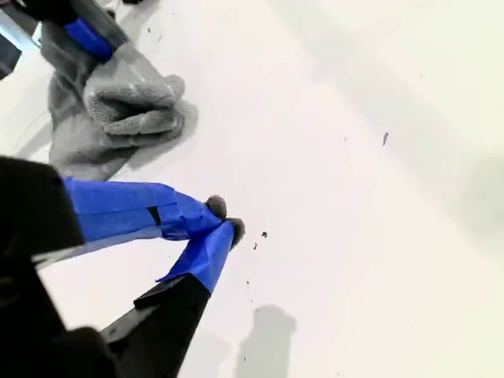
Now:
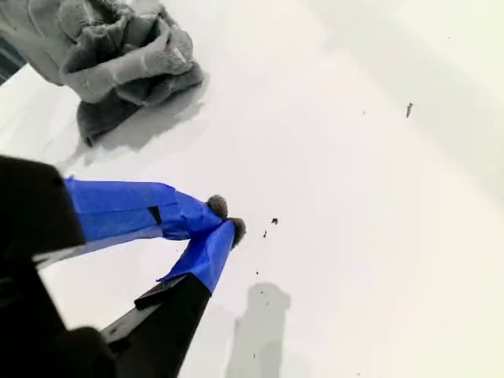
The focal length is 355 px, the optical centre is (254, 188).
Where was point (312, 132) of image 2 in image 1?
[299, 154]
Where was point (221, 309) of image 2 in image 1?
[215, 315]
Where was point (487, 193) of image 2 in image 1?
[449, 215]
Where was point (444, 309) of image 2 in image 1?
[412, 315]
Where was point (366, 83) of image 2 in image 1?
[348, 111]
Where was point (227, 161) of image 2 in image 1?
[220, 178]
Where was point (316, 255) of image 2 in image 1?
[302, 267]
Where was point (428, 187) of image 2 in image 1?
[400, 207]
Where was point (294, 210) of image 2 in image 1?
[283, 225]
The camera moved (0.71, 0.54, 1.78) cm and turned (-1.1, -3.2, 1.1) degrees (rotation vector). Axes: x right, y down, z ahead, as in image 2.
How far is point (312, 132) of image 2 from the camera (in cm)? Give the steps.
In image 1: (299, 154)
Lens distortion: small
Without the rotation = (299, 154) rotated by (1.1, 3.2, -1.1) degrees = (319, 146)
Disparity in y = 146 - 132 = 14 px
Pixels from centre = 146 - 188 = -42 px
Depth = (focal length * move down - pixels from centre * move ahead) / disparity = (355 * 0.54 - (-42) * 1.78) / 14 = (191.7 - (-74.76)) / 14 = 266.46 / 14 = 19.0 cm
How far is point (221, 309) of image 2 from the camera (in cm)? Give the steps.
In image 1: (215, 315)
Lens distortion: small
Without the rotation = (215, 315) rotated by (1.1, 3.2, -1.1) degrees = (238, 307)
Disparity in x = 238 - 221 = 17 px
Pixels from centre = 238 - 254 = -16 px
Depth = (focal length * move right - pixels from centre * move ahead) / disparity = (355 * 0.71 - (-16) * 1.78) / 17 = (252.05 - (-28.48)) / 17 = 280.53 / 17 = 16.5 cm
